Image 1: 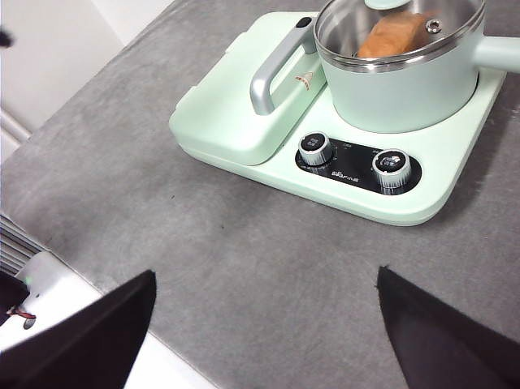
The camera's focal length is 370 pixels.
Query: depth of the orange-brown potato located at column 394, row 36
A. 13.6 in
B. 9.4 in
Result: A
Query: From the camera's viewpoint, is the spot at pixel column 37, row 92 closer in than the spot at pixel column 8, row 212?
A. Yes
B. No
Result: B
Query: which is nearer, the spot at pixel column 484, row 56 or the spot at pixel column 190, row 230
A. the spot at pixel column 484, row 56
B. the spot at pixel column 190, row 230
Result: A
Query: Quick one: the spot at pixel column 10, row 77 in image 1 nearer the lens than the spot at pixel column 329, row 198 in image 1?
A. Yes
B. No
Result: B
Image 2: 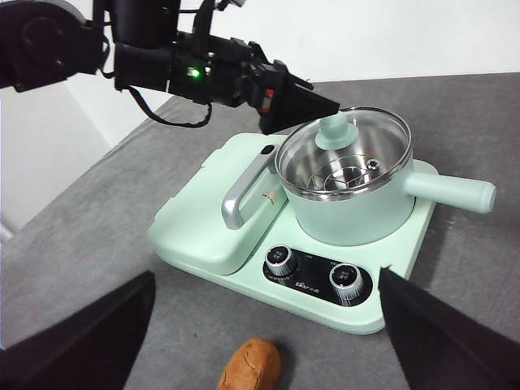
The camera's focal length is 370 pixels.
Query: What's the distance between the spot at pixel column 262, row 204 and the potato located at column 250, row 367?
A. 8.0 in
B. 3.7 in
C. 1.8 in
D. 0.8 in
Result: A
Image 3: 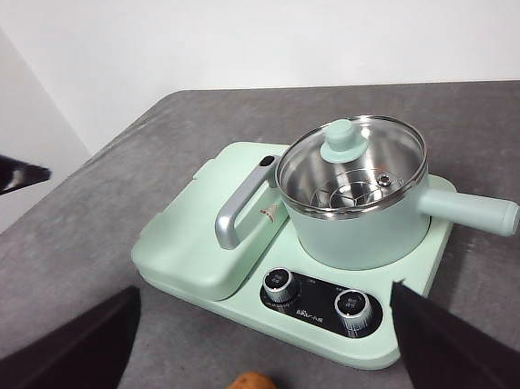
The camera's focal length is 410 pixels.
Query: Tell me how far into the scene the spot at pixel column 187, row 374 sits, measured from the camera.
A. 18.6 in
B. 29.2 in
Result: A
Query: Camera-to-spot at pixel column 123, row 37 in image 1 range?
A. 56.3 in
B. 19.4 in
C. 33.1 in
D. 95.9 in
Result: A
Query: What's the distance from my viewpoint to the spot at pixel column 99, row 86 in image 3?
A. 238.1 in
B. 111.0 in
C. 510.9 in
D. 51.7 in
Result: D
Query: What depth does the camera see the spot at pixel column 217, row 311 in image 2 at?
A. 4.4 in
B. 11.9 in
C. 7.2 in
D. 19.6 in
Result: D
